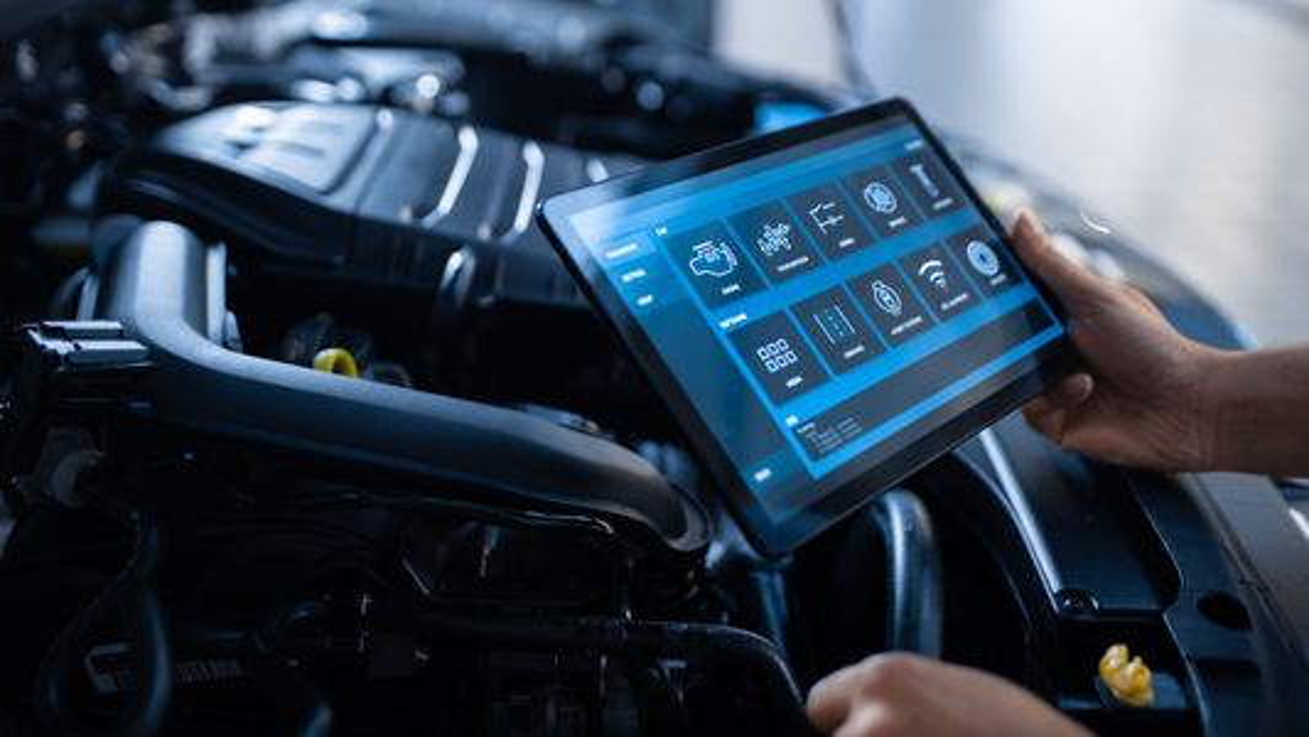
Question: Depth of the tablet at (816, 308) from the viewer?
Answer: 0.913 m

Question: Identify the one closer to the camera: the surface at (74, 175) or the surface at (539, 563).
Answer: the surface at (539, 563)

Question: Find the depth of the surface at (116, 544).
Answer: 0.888 m

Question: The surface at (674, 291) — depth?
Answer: 0.866 m

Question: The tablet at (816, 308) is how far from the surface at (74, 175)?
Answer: 0.537 m

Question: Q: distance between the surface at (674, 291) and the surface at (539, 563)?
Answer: 0.142 m

